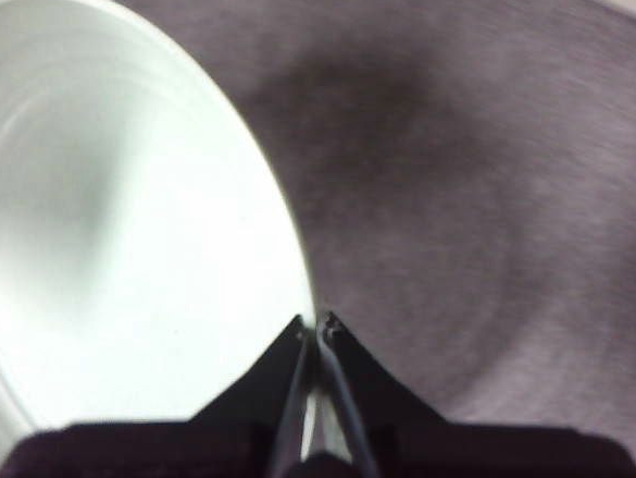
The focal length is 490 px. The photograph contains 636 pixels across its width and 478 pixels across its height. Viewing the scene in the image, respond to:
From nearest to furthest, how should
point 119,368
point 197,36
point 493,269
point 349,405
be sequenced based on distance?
point 349,405
point 119,368
point 493,269
point 197,36

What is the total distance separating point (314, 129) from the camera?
25.0cm

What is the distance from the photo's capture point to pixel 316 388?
0.385ft

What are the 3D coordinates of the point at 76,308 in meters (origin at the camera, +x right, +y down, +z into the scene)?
(-0.094, 0.027, 0.193)

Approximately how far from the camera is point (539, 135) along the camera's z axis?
0.203m

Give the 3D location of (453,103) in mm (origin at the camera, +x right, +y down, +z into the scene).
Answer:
(61, -61, 220)

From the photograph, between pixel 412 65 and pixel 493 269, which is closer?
pixel 493 269

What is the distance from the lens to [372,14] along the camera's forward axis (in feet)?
0.799

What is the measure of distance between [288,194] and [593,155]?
137 millimetres

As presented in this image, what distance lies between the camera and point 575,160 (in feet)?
0.642

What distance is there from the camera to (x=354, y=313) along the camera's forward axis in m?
0.228

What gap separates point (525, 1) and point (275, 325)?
0.175 meters

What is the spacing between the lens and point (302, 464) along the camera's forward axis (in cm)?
6.9

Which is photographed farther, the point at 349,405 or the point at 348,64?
the point at 348,64

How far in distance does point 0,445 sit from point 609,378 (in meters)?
0.238

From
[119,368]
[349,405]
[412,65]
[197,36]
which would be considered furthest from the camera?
[197,36]

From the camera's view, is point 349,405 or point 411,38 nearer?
point 349,405

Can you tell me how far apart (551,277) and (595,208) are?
0.102 feet

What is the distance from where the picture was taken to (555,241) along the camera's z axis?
196 mm

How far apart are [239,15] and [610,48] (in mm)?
190

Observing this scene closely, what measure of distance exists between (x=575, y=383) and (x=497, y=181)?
0.085 metres

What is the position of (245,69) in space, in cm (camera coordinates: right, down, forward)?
(-4.1, -9.6, 27.5)

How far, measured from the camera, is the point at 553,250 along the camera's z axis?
196 millimetres
